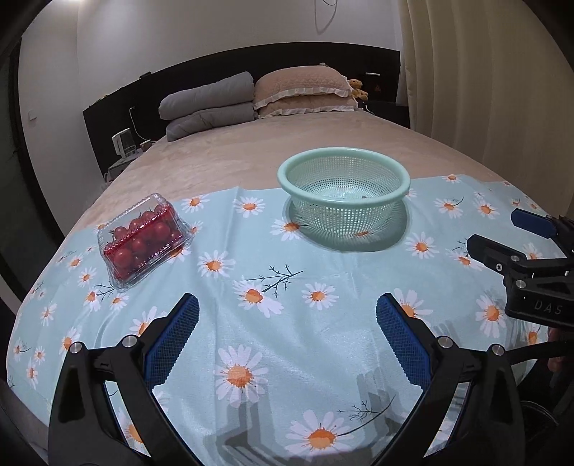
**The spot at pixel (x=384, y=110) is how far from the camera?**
Looks like 142.2 centimeters.

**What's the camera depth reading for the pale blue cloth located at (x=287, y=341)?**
Somewhere near 20.0 centimeters.

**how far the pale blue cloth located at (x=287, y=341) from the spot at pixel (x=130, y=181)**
Looks like 83.6 centimeters.

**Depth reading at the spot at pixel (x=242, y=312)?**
I'd say 22.8 centimeters.

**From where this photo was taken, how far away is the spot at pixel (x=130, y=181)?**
It's 68.5 centimeters away.

